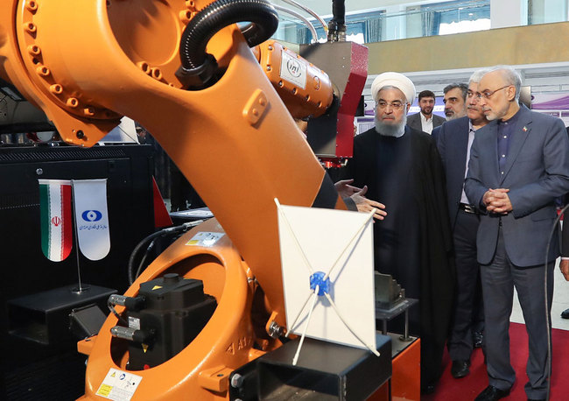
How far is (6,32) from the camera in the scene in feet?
3.29

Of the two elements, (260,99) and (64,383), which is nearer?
(260,99)

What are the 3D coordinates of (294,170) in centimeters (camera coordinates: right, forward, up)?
(2, 139, 7)

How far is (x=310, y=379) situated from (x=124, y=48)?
0.88 meters

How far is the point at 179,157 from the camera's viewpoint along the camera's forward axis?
1.25 meters

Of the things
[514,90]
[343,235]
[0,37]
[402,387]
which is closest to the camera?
[0,37]

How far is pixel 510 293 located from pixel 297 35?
6.63 meters

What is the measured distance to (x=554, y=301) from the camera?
4.67m

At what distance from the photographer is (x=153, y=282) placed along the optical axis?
155cm

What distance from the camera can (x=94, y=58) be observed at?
992 millimetres

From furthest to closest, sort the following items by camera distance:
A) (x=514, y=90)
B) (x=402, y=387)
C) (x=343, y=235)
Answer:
(x=514, y=90) → (x=402, y=387) → (x=343, y=235)

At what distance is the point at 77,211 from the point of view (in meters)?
1.85

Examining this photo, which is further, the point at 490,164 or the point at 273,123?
the point at 490,164

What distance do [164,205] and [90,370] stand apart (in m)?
1.13

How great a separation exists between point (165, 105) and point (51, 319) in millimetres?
929

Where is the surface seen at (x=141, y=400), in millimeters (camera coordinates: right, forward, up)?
(-355, 1394, -496)

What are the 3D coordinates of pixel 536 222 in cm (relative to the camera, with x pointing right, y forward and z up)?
(118, 263, -10)

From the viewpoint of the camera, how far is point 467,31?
37.7 feet

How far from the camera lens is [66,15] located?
100cm

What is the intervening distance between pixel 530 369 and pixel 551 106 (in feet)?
23.6

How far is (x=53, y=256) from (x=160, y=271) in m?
0.36

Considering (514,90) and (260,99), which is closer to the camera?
(260,99)

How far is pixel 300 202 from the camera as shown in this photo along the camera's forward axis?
1.43 m
